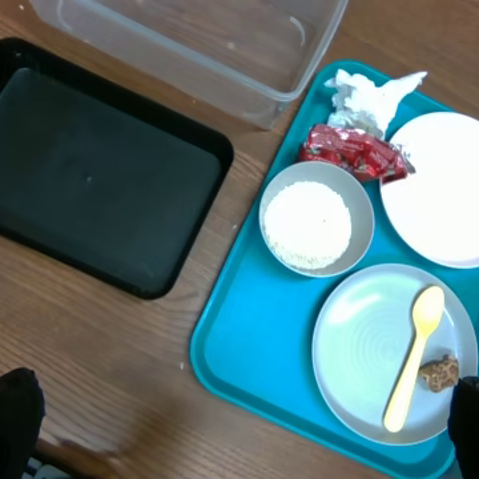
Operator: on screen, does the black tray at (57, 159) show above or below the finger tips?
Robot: above
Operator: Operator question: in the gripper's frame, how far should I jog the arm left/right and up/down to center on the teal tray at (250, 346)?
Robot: 0.4 cm to the right, 22.5 cm down
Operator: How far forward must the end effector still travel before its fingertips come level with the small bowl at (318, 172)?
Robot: 37.3 cm
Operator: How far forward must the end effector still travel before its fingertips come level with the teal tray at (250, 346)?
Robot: 28.5 cm
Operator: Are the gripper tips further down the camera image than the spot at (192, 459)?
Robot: no
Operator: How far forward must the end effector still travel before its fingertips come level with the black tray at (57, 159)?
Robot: 37.8 cm
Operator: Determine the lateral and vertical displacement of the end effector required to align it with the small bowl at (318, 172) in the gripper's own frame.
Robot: 7.5 cm to the right, 6.4 cm down
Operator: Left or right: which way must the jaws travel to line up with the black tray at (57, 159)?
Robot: left
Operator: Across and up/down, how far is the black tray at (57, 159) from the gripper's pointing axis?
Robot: 20.2 cm to the left, 5.1 cm down
